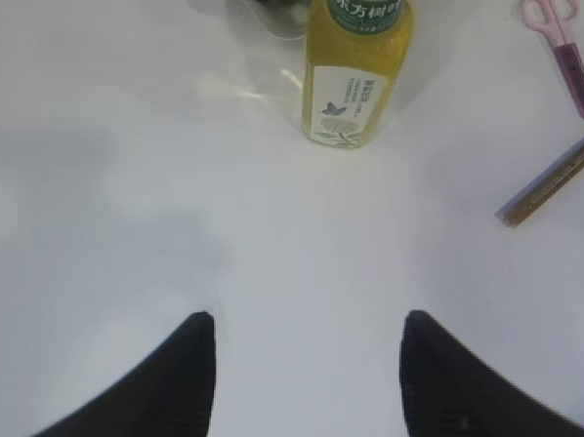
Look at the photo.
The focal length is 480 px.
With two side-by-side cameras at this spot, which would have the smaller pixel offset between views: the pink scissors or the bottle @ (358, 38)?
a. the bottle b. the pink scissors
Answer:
b. the pink scissors
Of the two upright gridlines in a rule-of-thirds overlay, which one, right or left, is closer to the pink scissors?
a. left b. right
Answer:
b. right
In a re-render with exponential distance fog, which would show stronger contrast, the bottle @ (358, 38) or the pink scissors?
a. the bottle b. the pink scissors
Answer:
a. the bottle
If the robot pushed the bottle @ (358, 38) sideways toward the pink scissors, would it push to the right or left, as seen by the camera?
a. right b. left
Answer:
a. right
